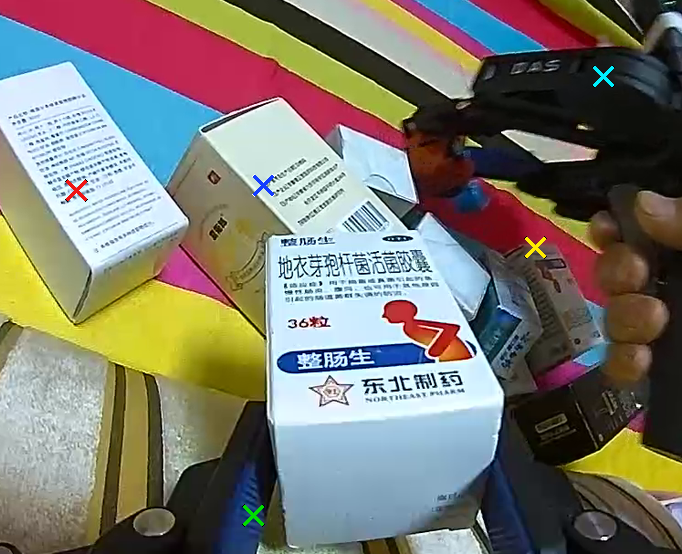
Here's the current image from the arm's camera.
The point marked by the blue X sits 0.188 m from the camera.
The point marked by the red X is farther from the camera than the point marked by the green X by 0.070 m.
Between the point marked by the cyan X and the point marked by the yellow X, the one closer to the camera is the point marked by the cyan X.
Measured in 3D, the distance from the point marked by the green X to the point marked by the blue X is 0.121 m.
